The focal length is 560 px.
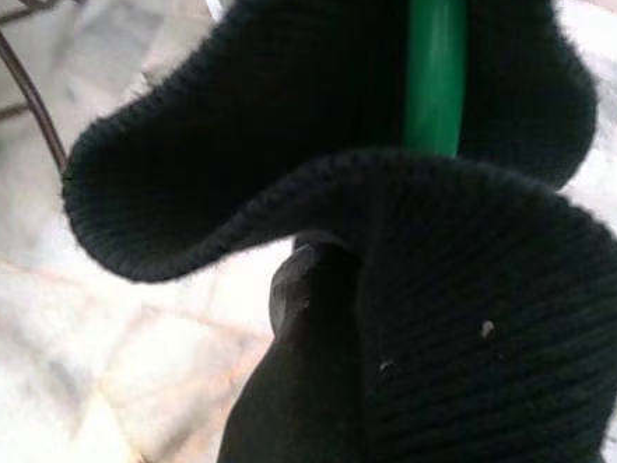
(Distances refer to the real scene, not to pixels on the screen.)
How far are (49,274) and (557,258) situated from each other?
0.998 metres

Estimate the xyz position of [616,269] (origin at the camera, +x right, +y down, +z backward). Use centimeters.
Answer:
(3.5, 0.4, -6.2)

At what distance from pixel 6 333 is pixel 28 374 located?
8.6cm

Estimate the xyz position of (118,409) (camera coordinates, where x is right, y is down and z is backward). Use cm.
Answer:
(-27.6, 26.0, -82.7)

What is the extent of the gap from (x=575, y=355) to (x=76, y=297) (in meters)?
0.953

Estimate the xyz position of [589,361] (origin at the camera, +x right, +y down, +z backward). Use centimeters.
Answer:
(3.2, 1.5, -6.1)

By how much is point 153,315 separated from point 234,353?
0.520 ft

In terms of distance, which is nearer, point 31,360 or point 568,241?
point 568,241

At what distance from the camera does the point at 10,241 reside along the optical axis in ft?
3.261

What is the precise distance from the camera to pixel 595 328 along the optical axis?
0.061 m

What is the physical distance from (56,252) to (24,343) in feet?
0.514

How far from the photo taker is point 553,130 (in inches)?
2.75

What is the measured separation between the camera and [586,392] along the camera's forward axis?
0.201 ft

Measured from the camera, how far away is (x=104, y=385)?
847 millimetres

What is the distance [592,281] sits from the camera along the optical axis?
0.202ft

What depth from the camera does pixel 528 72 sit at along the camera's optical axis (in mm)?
64

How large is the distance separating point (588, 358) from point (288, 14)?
0.053 meters

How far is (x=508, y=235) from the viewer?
63 millimetres

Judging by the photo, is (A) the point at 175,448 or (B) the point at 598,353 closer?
(B) the point at 598,353

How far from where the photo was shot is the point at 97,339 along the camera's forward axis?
881 millimetres
